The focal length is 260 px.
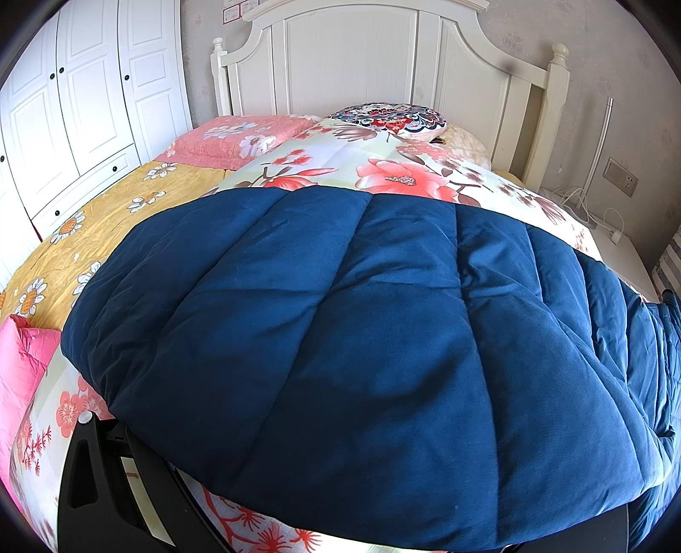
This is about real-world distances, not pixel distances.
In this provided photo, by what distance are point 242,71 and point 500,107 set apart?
1.144m

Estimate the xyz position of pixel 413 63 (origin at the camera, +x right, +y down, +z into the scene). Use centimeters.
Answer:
(24.1, -73.3, 63.3)

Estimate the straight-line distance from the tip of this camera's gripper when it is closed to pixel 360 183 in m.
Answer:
0.111

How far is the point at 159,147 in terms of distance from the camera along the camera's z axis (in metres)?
1.220

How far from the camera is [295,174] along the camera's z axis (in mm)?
191

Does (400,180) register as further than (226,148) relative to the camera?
No

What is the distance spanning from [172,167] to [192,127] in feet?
2.937

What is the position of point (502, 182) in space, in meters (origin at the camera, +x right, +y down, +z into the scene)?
(0.153, -0.094, 0.203)

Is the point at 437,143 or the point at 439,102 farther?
the point at 439,102

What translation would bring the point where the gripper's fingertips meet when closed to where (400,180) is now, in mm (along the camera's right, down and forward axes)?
(42, -107, 45)

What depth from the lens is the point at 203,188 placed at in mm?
657

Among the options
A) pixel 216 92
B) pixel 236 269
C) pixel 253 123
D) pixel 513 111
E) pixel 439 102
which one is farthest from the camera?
pixel 216 92

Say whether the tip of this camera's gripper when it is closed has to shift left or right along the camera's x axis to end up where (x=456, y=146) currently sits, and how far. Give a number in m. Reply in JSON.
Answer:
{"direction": "right", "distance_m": 0.316}

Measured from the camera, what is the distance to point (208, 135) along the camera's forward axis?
0.833 metres

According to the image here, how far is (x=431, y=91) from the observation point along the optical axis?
68.0 cm

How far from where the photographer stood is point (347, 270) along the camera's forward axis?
3.81 inches

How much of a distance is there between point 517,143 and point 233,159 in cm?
95.2

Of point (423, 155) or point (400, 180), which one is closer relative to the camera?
point (400, 180)

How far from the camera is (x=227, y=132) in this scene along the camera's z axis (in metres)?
0.830

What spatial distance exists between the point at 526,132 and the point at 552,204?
0.694 meters

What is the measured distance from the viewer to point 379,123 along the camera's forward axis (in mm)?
541

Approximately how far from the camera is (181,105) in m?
1.194

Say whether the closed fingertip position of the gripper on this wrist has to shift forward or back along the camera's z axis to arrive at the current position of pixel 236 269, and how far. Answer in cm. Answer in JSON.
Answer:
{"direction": "back", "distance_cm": 4.1}

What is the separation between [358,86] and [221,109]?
0.819 metres

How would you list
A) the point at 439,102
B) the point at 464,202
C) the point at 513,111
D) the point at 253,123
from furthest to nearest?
1. the point at 253,123
2. the point at 439,102
3. the point at 513,111
4. the point at 464,202

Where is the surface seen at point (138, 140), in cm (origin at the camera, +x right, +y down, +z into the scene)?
(-123.2, -85.2, 105.9)

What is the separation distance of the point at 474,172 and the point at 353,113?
59.8 centimetres
